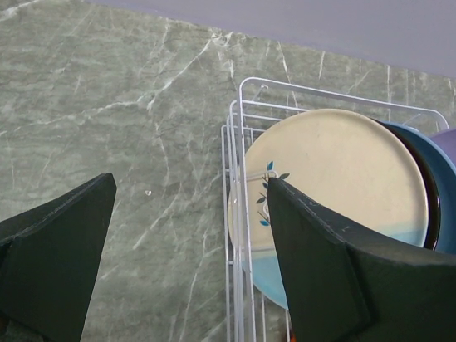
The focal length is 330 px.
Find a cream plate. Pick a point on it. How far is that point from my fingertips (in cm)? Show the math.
Where the fingertips would meet: pixel (190, 183), depth ≈ 14.9 cm
Cream plate: pixel (335, 154), depth ≈ 33.2 cm
Forward = object depth - fingertip depth = 33.2 - 14.9 = 18.3 cm
Right of the fingertips ≈ 14.2 cm
Down from the fingertips ≈ -0.8 cm
Distance = √(forward² + right² + down²) = √(18.3² + 14.2² + (-0.8)²) = 23.2 cm
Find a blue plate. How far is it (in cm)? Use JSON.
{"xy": [452, 241], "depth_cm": 27.0}
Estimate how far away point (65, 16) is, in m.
0.442
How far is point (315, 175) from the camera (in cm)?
34.2
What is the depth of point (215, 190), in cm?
42.1
